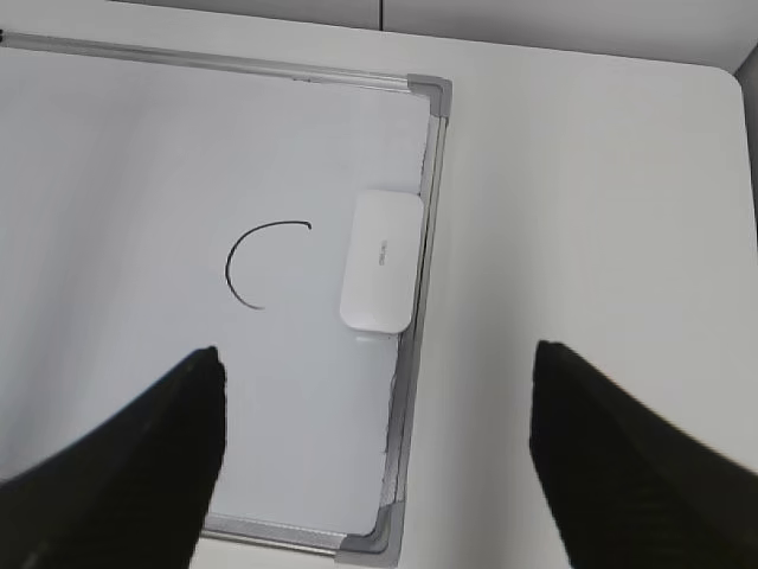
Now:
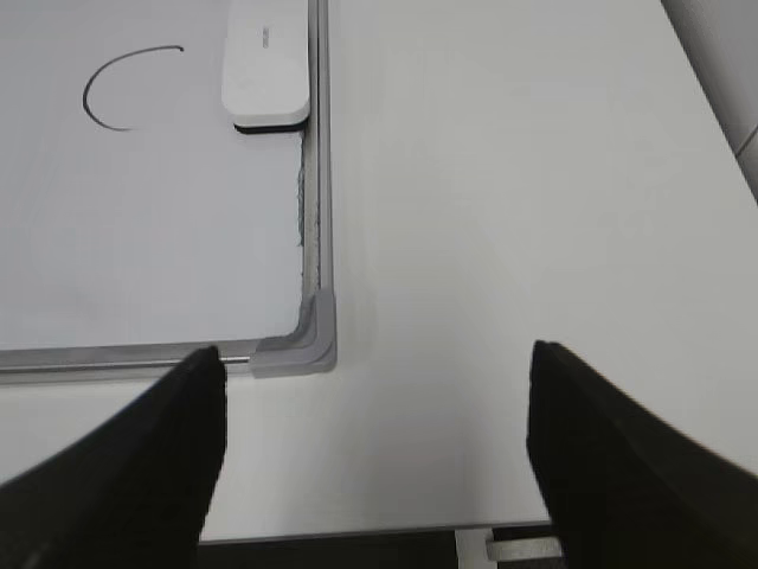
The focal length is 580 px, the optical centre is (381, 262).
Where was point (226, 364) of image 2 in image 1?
[319, 556]
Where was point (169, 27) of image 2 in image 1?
[300, 199]
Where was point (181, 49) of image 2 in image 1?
[309, 226]
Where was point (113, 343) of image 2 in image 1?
[240, 515]
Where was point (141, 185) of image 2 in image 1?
[268, 368]
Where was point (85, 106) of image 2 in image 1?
[227, 277]
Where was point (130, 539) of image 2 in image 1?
on the gripper
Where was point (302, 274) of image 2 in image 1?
[383, 482]
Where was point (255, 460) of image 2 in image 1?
out of view
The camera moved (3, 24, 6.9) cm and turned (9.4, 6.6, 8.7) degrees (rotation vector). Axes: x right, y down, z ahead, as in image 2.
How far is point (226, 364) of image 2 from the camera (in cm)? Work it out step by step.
Same point in image 1: (319, 556)
Lens distortion: small
Corrected for the turn = (319, 556) rotated by (-9.4, -6.6, -8.7) degrees = (299, 706)
Shift in y = 706 - 364 = 342 px
Pixels from centre = 706 - 262 = 444 px
Depth = (focal length * move down - pixels from centre * move ahead) / shift = (580 * 24 - 444 * 6.9) / 342 = (13920 - 3063.6) / 342 = 10856.4 / 342 = 31.7 cm
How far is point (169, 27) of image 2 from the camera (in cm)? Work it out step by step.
Same point in image 1: (300, 199)
Lens distortion: small
Corrected for the turn = (300, 199) rotated by (-9.4, -6.6, -8.7) degrees = (229, 312)
Shift in y = 312 - 27 = 285 px
Pixels from centre = 312 - 262 = 50 px
Depth = (focal length * move down - pixels from centre * move ahead) / shift = (580 * 24 - 50 * 6.9) / 285 = (13920 - 345) / 285 = 13575 / 285 = 47.6 cm
